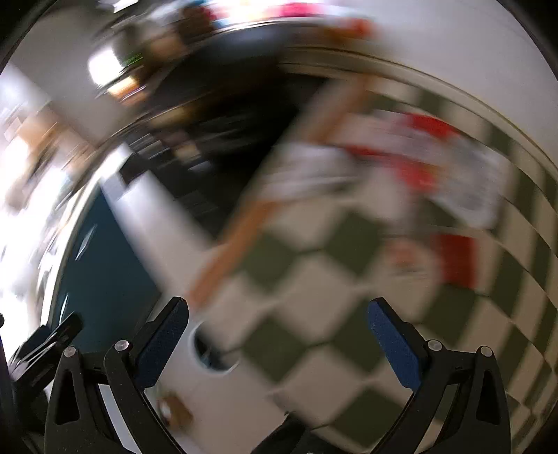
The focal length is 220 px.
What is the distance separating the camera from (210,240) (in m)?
0.314

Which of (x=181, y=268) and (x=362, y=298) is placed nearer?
(x=362, y=298)

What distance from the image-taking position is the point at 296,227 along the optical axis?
0.280 meters

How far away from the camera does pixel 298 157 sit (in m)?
0.307

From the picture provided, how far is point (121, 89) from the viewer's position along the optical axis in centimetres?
37.6

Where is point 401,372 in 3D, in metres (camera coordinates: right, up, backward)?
(0.052, -0.056, -0.067)

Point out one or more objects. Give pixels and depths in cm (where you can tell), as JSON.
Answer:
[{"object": "checked cloth", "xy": [314, 272], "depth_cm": 25.5}, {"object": "bin", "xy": [212, 356]}]

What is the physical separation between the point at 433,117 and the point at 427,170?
13.2cm

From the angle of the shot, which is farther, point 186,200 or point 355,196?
point 186,200

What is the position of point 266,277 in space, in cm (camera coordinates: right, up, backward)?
(-1.4, -5.0, -27.1)

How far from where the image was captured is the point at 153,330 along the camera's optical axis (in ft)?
0.250

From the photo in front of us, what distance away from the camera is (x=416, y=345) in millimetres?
66

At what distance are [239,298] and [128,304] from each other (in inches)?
45.25

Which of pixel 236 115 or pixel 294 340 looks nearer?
pixel 294 340

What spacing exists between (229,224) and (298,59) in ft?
1.488

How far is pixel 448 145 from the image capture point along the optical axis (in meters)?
0.233

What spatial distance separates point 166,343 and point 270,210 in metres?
0.237

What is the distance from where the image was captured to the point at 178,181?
384 mm
